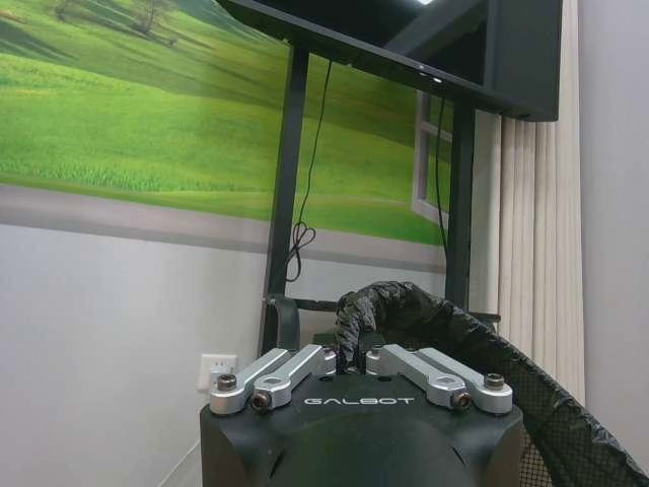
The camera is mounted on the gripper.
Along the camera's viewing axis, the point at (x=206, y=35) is 101 centimetres out.
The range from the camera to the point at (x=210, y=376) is 93 centimetres.
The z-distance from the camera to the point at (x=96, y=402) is 87 centimetres.
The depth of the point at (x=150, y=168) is 94 centimetres.
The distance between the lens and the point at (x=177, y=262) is 95 centimetres.
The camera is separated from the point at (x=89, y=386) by 86 centimetres.
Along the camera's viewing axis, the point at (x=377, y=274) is 114 centimetres out.
